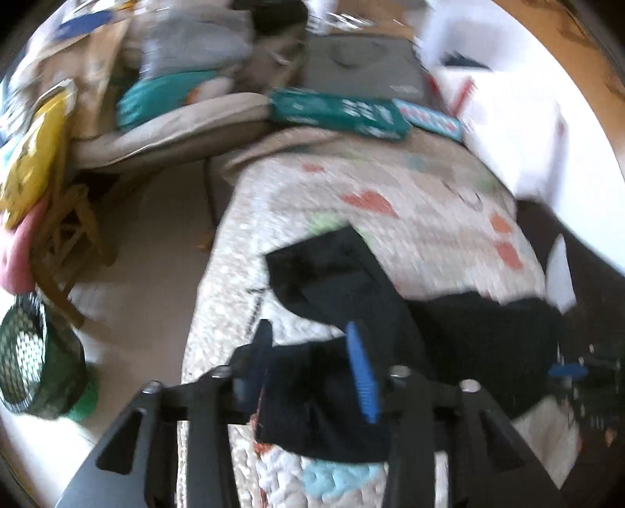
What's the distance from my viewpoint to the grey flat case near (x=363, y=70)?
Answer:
~54.8 cm.
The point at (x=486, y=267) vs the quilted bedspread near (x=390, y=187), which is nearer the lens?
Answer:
The point at (x=486, y=267).
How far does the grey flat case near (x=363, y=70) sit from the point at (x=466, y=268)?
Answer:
~63.8 cm.
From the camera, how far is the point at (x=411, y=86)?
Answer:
~52.3 cm.
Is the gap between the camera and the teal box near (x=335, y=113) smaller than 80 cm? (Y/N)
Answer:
Y.
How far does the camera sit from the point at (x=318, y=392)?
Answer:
~18.4 cm.
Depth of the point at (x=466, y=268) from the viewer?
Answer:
~33.3 cm.
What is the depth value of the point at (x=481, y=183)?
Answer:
~53.8 cm.
